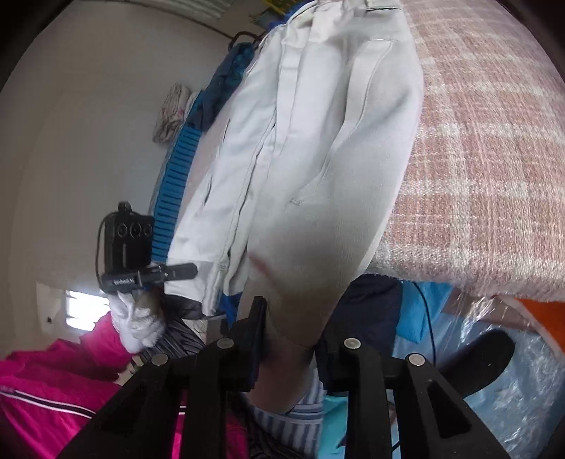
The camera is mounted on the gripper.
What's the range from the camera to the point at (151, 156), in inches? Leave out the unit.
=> 80.9
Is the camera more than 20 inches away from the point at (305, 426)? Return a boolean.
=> false
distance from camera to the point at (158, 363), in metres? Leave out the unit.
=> 0.063
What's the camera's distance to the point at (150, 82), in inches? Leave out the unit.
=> 53.8
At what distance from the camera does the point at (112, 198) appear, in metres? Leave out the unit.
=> 1.860
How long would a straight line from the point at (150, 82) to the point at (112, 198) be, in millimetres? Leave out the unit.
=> 1343
